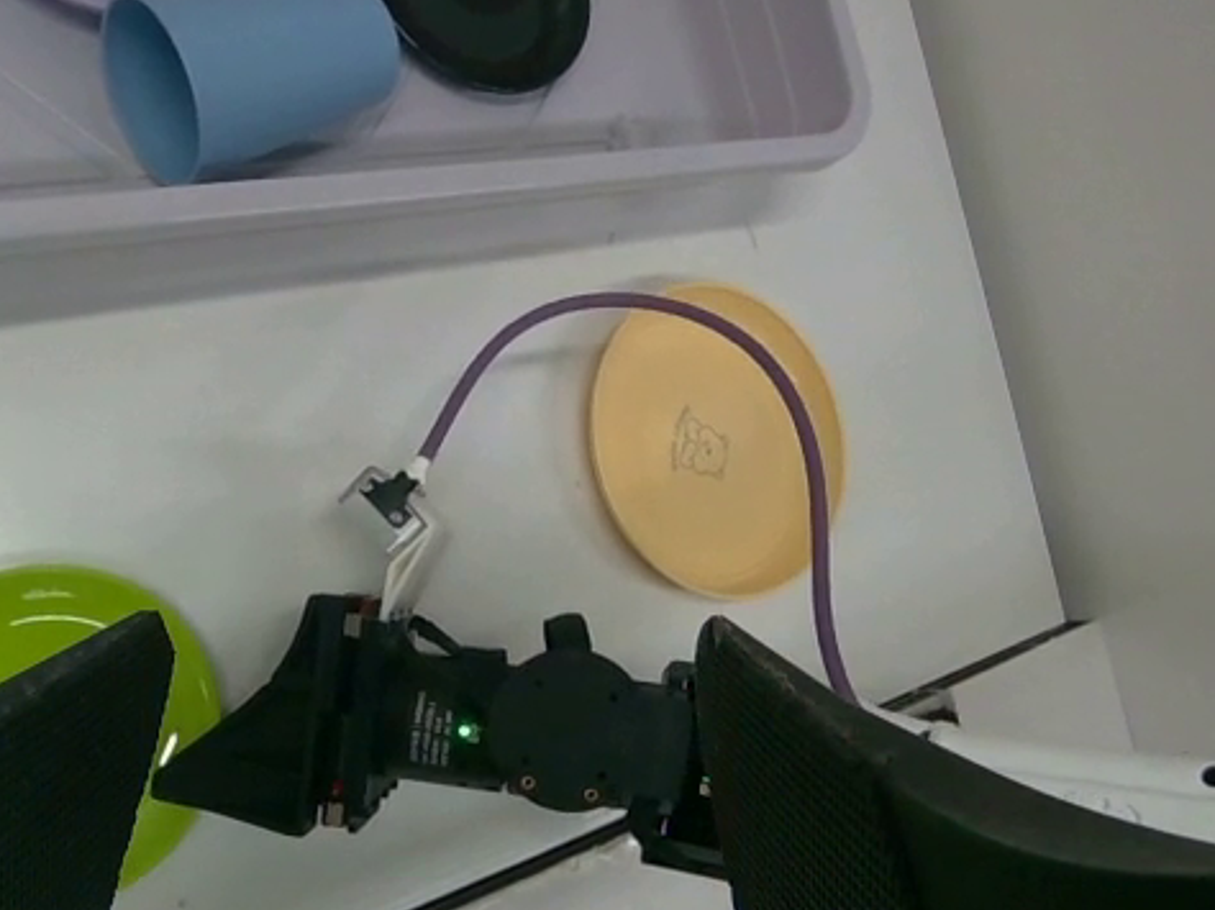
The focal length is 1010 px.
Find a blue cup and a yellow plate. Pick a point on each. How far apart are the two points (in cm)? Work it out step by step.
Blue cup: pixel (224, 73), depth ≈ 44.6 cm
Yellow plate: pixel (698, 455), depth ≈ 63.8 cm
Gap in the image plane ≈ 30.0 cm
Depth gap = 63.8 − 44.6 = 19.2 cm
Straight-line distance = √(gap in the image plane² + depth gap²) = √(30.0² + 19.2²) = 35.6 cm
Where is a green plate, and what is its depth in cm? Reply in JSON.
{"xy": [1, 624], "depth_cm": 44.4}
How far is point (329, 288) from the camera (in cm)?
54.2
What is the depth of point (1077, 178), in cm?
73.9
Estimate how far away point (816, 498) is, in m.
0.664
